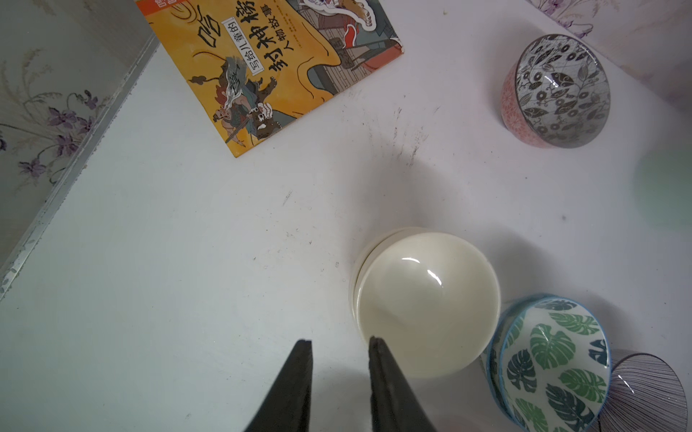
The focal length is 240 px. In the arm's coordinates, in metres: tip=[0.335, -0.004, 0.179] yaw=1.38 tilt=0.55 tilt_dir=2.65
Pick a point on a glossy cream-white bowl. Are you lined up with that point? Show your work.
Glossy cream-white bowl: at (426, 290)
Spot straight below the gripper: (313, 272)
Error right in the image ~ 0.109 m
Error up in the image ~ -0.014 m
Image right, in the arm's axes = (cos(yaw), sin(yaw)) = (cos(1.38), sin(1.38)) = (0.190, 0.982)
Image up, in the arm's axes = (-sin(yaw), cos(yaw)) = (-0.982, 0.190)
Move = error right * image right + error up * image up = 0.109 * (0.190, 0.982) + (-0.014) * (-0.982, 0.190) = (0.034, 0.104) m
Goal = tip + move = (0.335, -0.004) + (0.034, 0.104) = (0.369, 0.100) m
Length of the move = sqrt(0.034**2 + 0.104**2) = 0.109 m
Lined up (within 0.02 m)? 0.109 >= 0.02, so no
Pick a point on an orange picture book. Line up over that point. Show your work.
Orange picture book: at (265, 57)
Spot straight below the gripper: (313, 272)
Error right in the image ~ -0.052 m
Error up in the image ~ 0.214 m
Image right, in the arm's axes = (cos(yaw), sin(yaw)) = (cos(1.38), sin(1.38)) = (0.190, 0.982)
Image up, in the arm's axes = (-sin(yaw), cos(yaw)) = (-0.982, 0.190)
Move = error right * image right + error up * image up = -0.052 * (0.190, 0.982) + 0.214 * (-0.982, 0.190) = (-0.220, -0.010) m
Goal = tip + move = (0.335, -0.004) + (-0.220, -0.010) = (0.115, -0.014) m
Length of the move = sqrt((-0.220)**2 + (-0.010)**2) = 0.220 m
Lined up before the move (within 0.02 m)? 0.220 >= 0.02, so no
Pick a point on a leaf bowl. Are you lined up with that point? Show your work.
Leaf bowl: at (553, 366)
Spot straight below the gripper: (313, 272)
Error right in the image ~ 0.254 m
Error up in the image ~ -0.097 m
Image right, in the arm's axes = (cos(yaw), sin(yaw)) = (cos(1.38), sin(1.38)) = (0.190, 0.982)
Image up, in the arm's axes = (-sin(yaw), cos(yaw)) = (-0.982, 0.190)
Move = error right * image right + error up * image up = 0.254 * (0.190, 0.982) + (-0.097) * (-0.982, 0.190) = (0.144, 0.231) m
Goal = tip + move = (0.335, -0.004) + (0.144, 0.231) = (0.479, 0.227) m
Length of the move = sqrt(0.144**2 + 0.231**2) = 0.272 m
Lined up (within 0.02 m)? 0.272 >= 0.02, so no
